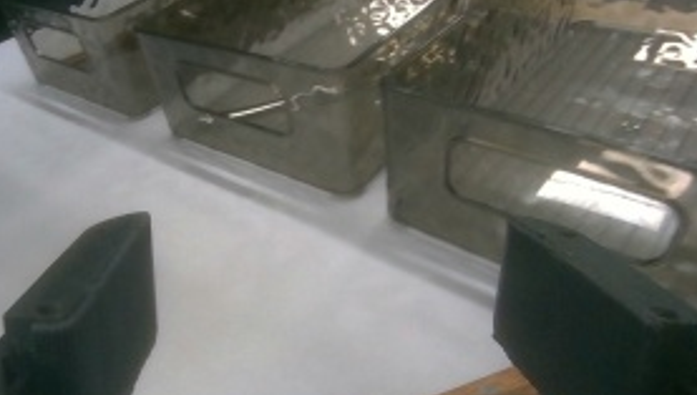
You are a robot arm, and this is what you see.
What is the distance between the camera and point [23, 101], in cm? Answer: Roughly 41.7 cm.
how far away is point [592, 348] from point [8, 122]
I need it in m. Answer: Roughly 0.437 m.
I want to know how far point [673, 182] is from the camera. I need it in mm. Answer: Roughly 183 mm.
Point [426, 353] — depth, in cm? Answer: Roughly 22.1 cm.
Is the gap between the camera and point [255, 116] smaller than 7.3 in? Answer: Nope.
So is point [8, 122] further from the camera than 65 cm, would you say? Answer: Nope.
